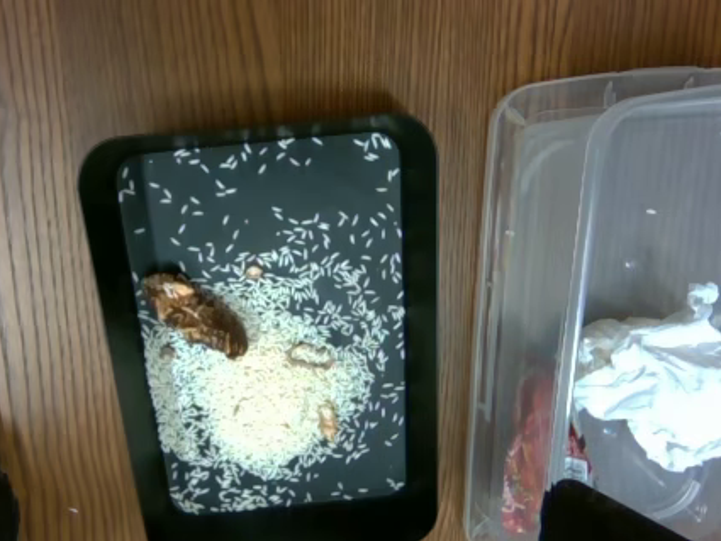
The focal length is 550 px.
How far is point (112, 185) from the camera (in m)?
0.316
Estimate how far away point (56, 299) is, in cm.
33.9
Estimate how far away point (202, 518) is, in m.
0.390
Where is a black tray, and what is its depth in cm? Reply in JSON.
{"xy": [387, 518], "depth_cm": 39.5}
